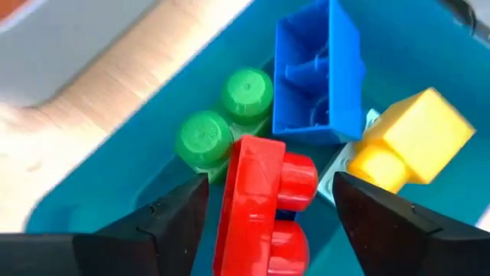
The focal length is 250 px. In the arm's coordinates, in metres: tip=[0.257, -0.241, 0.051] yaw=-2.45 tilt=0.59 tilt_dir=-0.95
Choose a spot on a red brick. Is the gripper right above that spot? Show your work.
Red brick: pixel (263, 200)
Going straight down, the gripper lands at: (269, 182)
Error right in the picture ≈ -0.003 m
Error up in the picture ≈ -0.008 m
Picture right, in the arm's axes = (cos(yaw), sin(yaw)) = (cos(-2.45), sin(-2.45)) = (-0.770, -0.638)
Picture up, in the arm's axes = (-sin(yaw), cos(yaw)) = (0.638, -0.770)
Move = error right · picture right + error up · picture up = -0.003 · (-0.770, -0.638) + (-0.008) · (0.638, -0.770) = (-0.003, 0.008) m
Target = tip + move = (0.257, -0.241) + (-0.003, 0.008) = (0.254, -0.233) m
Distance to move = √((-0.003)² + 0.008²) = 0.009 m
Lined up (within 0.02 m)? 0.009 < 0.02, so yes
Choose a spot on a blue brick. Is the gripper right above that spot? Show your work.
Blue brick: pixel (314, 77)
Going straight down, the gripper lands at: (269, 182)
Error right in the picture ≈ 0.024 m
Error up in the picture ≈ 0.052 m
Picture right, in the arm's axes = (cos(yaw), sin(yaw)) = (cos(-2.45), sin(-2.45)) = (-0.770, -0.638)
Picture up, in the arm's axes = (-sin(yaw), cos(yaw)) = (0.638, -0.770)
Move = error right · picture right + error up · picture up = 0.024 · (-0.770, -0.638) + 0.052 · (0.638, -0.770) = (0.015, -0.055) m
Target = tip + move = (0.257, -0.241) + (0.015, -0.055) = (0.272, -0.296) m
Distance to move = √(0.015² + (-0.055)²) = 0.057 m
Lined up (within 0.02 m)? 0.057 ≥ 0.02, so no
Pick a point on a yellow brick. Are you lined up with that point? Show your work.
Yellow brick: pixel (409, 142)
Going straight down, the gripper lands at: (269, 182)
Error right in the picture ≈ 0.066 m
Error up in the picture ≈ 0.018 m
Picture right, in the arm's axes = (cos(yaw), sin(yaw)) = (cos(-2.45), sin(-2.45)) = (-0.770, -0.638)
Picture up, in the arm's axes = (-sin(yaw), cos(yaw)) = (0.638, -0.770)
Move = error right · picture right + error up · picture up = 0.066 · (-0.770, -0.638) + 0.018 · (0.638, -0.770) = (-0.039, -0.056) m
Target = tip + move = (0.257, -0.241) + (-0.039, -0.056) = (0.218, -0.297) m
Distance to move = √((-0.039)² + (-0.056)²) = 0.068 m
Lined up (within 0.02 m)? 0.068 ≥ 0.02, so no
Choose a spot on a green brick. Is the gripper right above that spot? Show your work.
Green brick: pixel (222, 126)
Going straight down, the gripper lands at: (269, 182)
Error right in the picture ≈ -0.022 m
Error up in the picture ≈ 0.027 m
Picture right, in the arm's axes = (cos(yaw), sin(yaw)) = (cos(-2.45), sin(-2.45)) = (-0.770, -0.638)
Picture up, in the arm's axes = (-sin(yaw), cos(yaw)) = (0.638, -0.770)
Move = error right · picture right + error up · picture up = -0.022 · (-0.770, -0.638) + 0.027 · (0.638, -0.770) = (0.034, -0.007) m
Target = tip + move = (0.257, -0.241) + (0.034, -0.007) = (0.291, -0.248) m
Distance to move = √(0.034² + (-0.007)²) = 0.035 m
Lined up (within 0.02 m)? 0.035 ≥ 0.02, so no
